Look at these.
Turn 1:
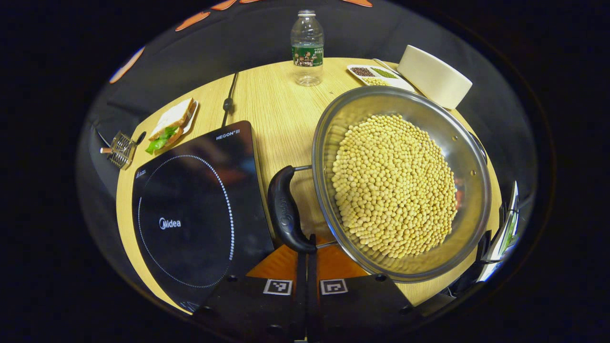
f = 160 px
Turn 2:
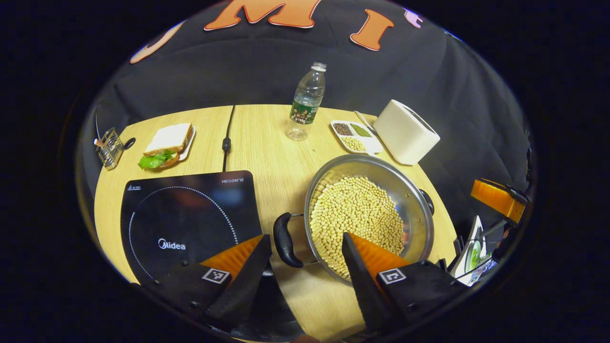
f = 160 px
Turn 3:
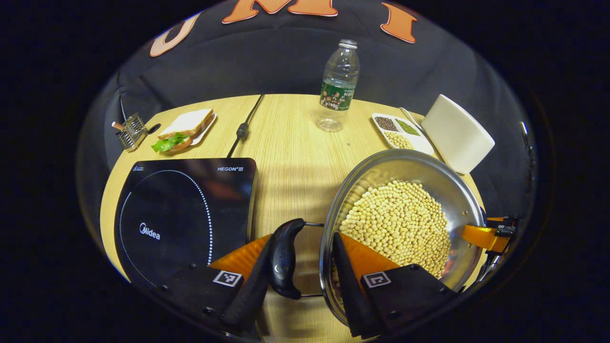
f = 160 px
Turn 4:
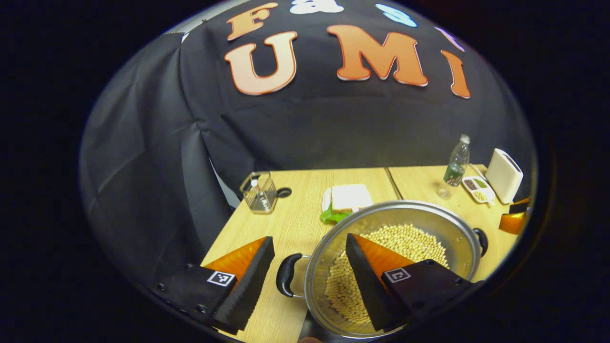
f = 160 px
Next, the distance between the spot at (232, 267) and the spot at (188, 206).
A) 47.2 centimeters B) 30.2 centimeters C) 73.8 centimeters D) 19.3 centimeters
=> C
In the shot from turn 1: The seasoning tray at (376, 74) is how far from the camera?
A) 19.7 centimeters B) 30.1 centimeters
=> B
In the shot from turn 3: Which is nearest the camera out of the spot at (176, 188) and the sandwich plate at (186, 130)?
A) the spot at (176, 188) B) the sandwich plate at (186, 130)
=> A
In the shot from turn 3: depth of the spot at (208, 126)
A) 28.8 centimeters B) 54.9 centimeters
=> A
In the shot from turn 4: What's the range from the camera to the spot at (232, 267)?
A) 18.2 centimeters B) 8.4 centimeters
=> B
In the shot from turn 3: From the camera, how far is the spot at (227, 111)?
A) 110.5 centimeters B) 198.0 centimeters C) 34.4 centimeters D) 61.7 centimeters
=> C
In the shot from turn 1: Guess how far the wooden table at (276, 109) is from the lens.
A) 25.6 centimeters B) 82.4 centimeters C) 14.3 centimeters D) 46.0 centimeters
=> A
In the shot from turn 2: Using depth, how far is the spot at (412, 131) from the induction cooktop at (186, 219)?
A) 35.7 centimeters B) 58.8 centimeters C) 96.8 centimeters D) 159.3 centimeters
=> B
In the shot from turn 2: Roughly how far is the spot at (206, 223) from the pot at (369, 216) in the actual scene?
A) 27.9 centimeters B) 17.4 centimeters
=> A
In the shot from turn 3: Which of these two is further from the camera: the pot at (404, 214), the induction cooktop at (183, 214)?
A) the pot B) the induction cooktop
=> A
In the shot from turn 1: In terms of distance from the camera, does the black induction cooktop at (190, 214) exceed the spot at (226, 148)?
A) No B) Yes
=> A
